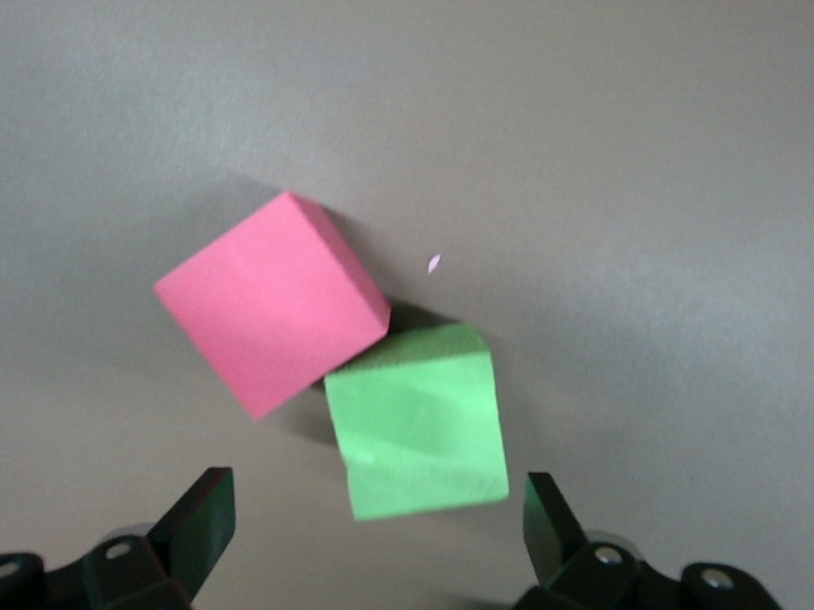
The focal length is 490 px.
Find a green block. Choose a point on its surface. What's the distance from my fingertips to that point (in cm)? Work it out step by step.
Where the fingertips would meet: pixel (380, 496), depth ≈ 16.4 cm
Green block: pixel (417, 436), depth ≈ 18.1 cm
Forward = object depth - fingertip depth = 18.1 - 16.4 = 1.7 cm
Right of the fingertips ≈ 1.3 cm
Down from the fingertips ≈ -1.6 cm
Distance = √(forward² + right² + down²) = √(1.7² + 1.3² + (-1.6)²) = 2.7 cm
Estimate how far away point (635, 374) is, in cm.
24.3
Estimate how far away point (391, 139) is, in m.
0.221
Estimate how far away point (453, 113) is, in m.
0.220
